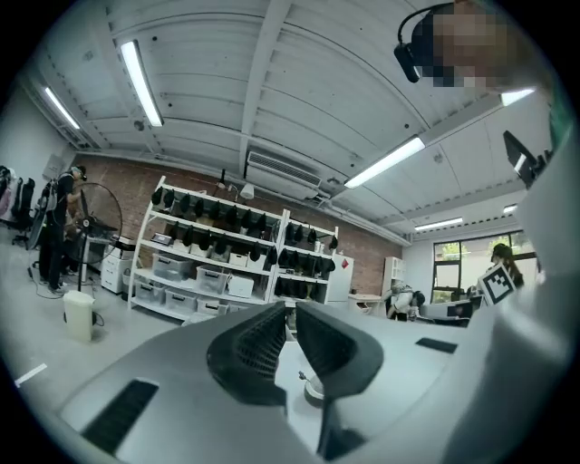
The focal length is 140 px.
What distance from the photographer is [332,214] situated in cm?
334.4

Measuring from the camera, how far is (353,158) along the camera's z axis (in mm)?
2041

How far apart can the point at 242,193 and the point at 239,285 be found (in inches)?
58.36

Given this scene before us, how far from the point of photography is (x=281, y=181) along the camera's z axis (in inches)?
102.17

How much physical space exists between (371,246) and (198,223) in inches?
183.74

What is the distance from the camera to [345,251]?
3.645 meters

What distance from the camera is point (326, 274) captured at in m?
2.534

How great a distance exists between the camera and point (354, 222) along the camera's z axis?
354.7 cm

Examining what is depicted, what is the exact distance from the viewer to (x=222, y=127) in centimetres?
178.0

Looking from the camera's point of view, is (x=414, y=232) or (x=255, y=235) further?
(x=414, y=232)

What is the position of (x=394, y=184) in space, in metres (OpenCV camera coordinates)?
(2.174, -1.057, 2.325)

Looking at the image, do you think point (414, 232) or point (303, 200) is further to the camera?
point (414, 232)

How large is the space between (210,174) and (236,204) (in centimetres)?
134.3

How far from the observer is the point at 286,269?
7.685 feet

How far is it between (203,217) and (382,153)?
300.3 centimetres

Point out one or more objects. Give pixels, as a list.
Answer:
- cup [315,390]

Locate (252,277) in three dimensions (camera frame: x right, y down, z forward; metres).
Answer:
(-0.736, 0.838, 2.561)

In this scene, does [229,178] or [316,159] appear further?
[229,178]
